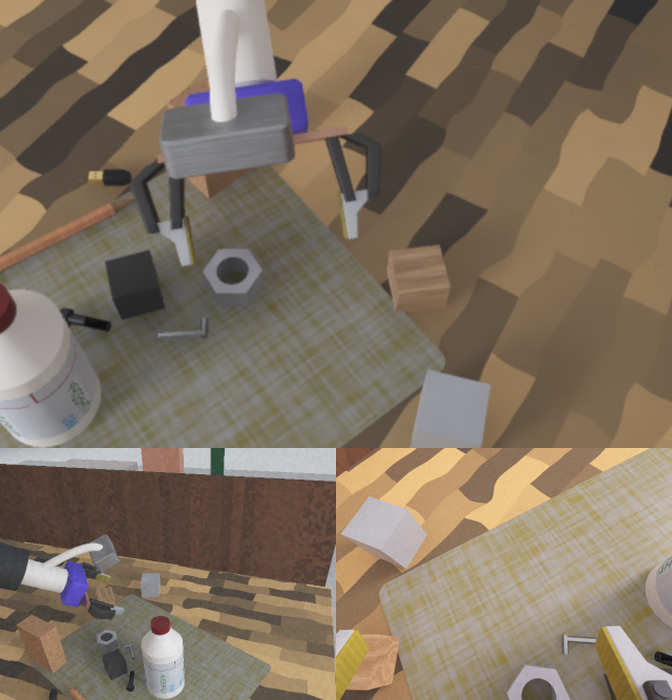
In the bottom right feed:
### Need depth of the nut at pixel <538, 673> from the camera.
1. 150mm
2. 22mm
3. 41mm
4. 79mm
1.

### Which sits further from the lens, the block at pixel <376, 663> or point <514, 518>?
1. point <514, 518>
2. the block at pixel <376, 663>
1.

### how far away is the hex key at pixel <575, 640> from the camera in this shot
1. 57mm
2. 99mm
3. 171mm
3.

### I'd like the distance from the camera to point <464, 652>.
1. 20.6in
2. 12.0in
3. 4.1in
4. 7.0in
4.

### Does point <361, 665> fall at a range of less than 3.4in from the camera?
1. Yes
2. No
2.

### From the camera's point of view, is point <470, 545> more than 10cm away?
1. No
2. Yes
2.

